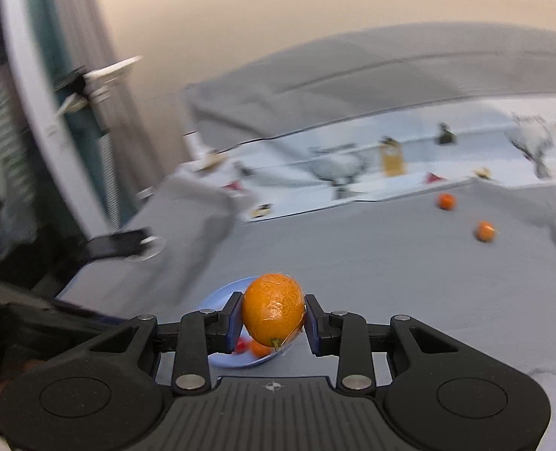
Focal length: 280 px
(1) Compute the depth of the surface at (x=433, y=298) in camera coordinates. Answer in cm. Answer in JSON.
Solution: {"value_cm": 39.4}
(2) Compute the depth of the surface at (x=168, y=168) in camera coordinates. Answer in cm. Answer in JSON.
Solution: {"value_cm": 122.4}
(3) Compute the depth of the surface at (x=325, y=320) in camera coordinates. Answer in cm. Answer in JSON.
Solution: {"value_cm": 10.2}
(4) Compute the depth of the surface at (x=82, y=231) in camera coordinates. Answer in cm. Answer in JSON.
Solution: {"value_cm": 110.2}
